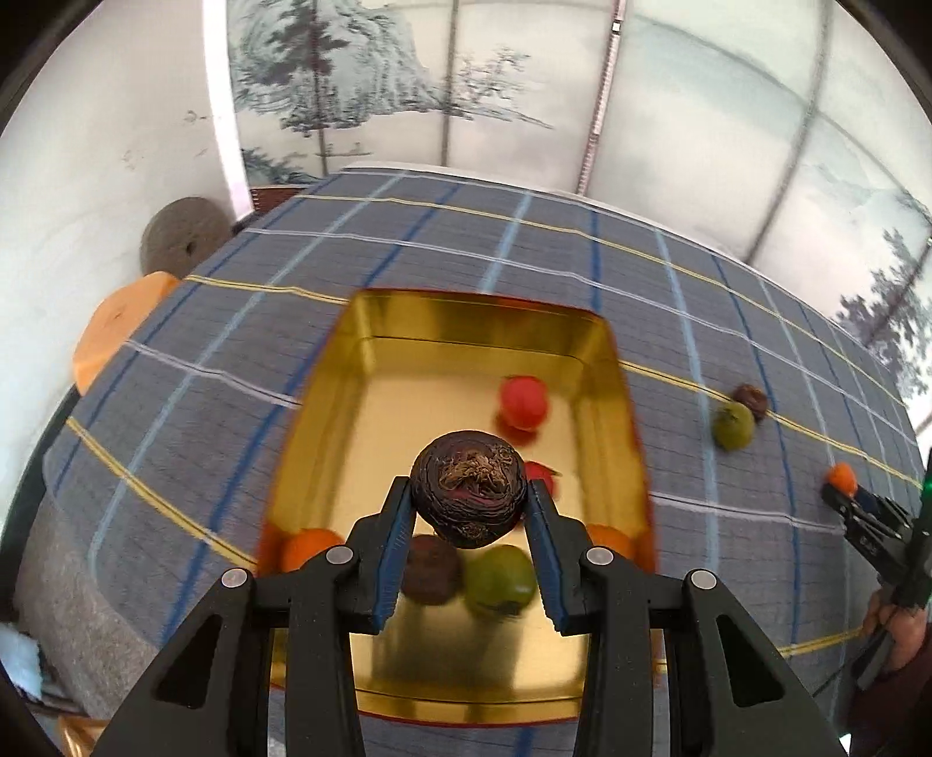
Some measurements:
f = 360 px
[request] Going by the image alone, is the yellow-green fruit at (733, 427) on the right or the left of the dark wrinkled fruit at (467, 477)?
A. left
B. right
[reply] B. right
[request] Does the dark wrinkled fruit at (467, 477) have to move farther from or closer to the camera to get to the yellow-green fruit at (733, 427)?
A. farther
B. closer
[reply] A. farther
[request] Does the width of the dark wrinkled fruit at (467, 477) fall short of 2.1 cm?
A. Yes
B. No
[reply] B. No
